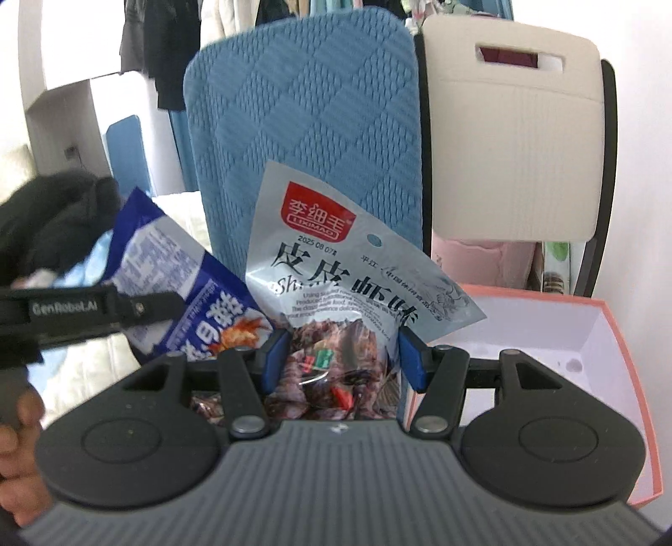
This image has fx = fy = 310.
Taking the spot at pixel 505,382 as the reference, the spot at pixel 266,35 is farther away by 11.1 inches.
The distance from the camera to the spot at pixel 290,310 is 4.6 inches.
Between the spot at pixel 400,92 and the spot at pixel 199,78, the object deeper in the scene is the spot at pixel 199,78.
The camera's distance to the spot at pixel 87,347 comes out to 13.3 inches.
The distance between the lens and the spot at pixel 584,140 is 12.5 inches.
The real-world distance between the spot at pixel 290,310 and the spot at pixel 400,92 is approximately 12.5 inches.
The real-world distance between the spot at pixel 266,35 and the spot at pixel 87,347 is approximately 21.1 inches.
